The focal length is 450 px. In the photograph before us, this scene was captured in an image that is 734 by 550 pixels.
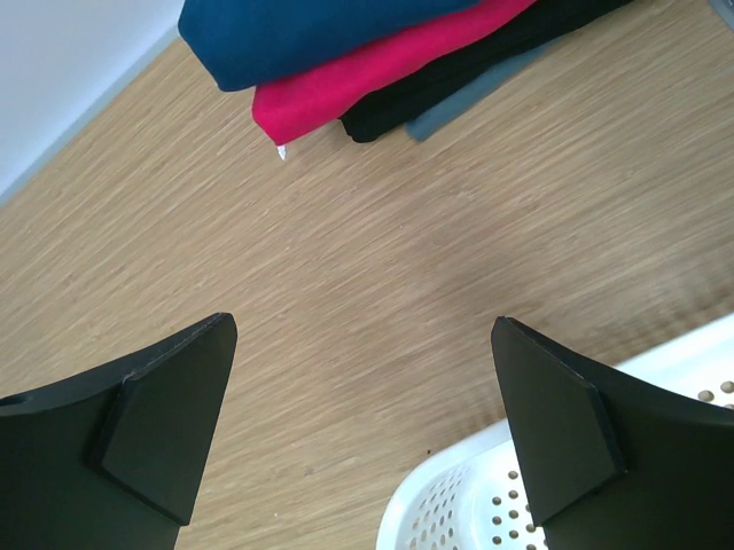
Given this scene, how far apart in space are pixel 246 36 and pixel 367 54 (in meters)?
0.067

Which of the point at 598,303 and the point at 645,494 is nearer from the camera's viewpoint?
the point at 645,494

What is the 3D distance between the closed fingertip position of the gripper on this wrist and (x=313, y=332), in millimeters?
222

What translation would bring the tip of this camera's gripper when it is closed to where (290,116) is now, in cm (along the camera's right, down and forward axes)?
(-4.6, -11.7, 13.2)

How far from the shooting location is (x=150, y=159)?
473mm

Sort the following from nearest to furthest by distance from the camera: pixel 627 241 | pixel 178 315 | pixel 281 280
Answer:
pixel 627 241 < pixel 281 280 < pixel 178 315

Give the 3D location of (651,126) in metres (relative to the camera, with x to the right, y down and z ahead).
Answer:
(0.176, -0.092, 0.277)

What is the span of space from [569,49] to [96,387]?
0.337 metres

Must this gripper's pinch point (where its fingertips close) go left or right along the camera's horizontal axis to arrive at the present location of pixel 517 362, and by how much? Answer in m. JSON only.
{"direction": "right", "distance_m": 0.045}

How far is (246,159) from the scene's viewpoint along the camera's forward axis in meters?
0.416

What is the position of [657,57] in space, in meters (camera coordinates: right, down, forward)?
(0.182, -0.136, 0.280)

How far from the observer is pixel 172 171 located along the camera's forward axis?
0.457 meters

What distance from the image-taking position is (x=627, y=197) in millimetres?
278

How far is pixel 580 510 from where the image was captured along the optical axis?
88 millimetres

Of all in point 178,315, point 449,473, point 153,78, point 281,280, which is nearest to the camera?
point 449,473

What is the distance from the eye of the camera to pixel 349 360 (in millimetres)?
349

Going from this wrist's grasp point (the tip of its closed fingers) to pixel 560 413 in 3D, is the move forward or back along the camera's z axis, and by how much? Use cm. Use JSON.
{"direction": "back", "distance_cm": 5.1}

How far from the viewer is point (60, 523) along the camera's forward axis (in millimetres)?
71

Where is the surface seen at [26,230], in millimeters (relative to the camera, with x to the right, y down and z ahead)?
(-430, -55, 559)

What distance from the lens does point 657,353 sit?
0.195 m

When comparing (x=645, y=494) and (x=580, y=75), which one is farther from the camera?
(x=580, y=75)

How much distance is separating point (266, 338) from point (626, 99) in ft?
1.047

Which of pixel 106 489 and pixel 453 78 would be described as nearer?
pixel 106 489

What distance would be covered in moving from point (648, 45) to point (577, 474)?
0.301 m

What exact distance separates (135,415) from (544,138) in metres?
0.298

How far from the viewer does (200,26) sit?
0.247 meters

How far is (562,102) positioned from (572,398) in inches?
10.56
